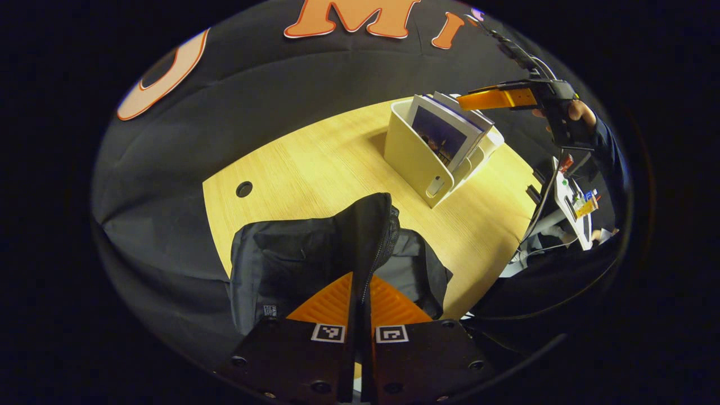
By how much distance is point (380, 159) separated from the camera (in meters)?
0.52

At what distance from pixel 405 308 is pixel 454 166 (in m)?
0.36

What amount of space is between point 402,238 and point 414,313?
28.8cm

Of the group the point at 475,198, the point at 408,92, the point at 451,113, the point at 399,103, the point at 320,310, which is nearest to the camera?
the point at 320,310

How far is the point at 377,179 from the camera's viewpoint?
1.582 feet

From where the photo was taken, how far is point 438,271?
33.5 cm

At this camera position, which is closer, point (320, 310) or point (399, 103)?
point (320, 310)

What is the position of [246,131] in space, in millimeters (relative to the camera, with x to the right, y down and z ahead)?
(-331, -252, 419)

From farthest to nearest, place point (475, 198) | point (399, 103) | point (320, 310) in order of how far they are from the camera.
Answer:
point (475, 198), point (399, 103), point (320, 310)

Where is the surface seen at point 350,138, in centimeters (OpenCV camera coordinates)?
(-2.4, -25.3, 55.6)

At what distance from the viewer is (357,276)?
0.12 m

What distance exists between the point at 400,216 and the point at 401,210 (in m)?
0.02

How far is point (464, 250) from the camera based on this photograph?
0.39m

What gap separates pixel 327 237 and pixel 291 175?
0.25 m

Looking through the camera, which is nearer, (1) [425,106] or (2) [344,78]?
(1) [425,106]

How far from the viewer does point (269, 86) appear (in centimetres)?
32.4

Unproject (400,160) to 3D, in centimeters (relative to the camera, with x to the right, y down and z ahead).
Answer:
(11.3, -13.9, 45.2)

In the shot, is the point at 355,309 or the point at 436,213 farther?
the point at 436,213

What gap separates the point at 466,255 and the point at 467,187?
0.799ft

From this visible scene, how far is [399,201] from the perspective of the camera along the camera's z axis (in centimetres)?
45.3

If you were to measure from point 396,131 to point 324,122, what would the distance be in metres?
0.33

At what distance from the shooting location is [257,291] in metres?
0.27

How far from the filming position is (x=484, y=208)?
453 millimetres
